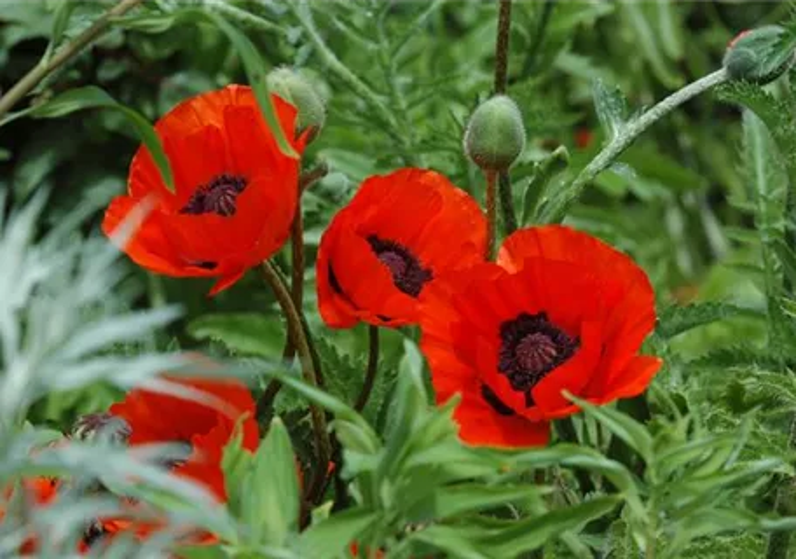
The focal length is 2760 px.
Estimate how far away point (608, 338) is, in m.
1.169
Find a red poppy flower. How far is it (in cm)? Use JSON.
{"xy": [538, 334], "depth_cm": 118.8}
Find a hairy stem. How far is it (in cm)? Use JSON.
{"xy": [306, 369], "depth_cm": 118.7}
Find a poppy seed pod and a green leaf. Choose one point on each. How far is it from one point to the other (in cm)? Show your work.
Poppy seed pod: at (494, 135), depth ≈ 121.6 cm
Green leaf: at (271, 489), depth ≈ 105.7 cm
Offset in the image plane ≈ 17.1 cm
Depth offset = 121.6 - 105.7 = 15.9 cm
Total distance = √(offset in the image plane² + depth offset²) = √(17.1² + 15.9²) = 23.3 cm
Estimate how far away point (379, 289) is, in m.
1.194
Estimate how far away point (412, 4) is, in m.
1.692
